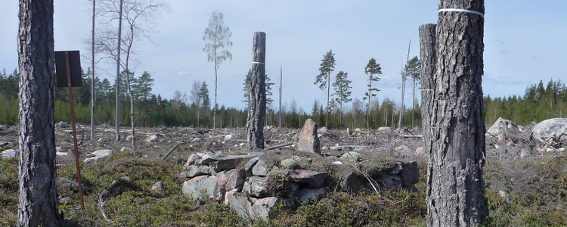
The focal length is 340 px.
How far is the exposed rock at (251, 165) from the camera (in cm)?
607.8
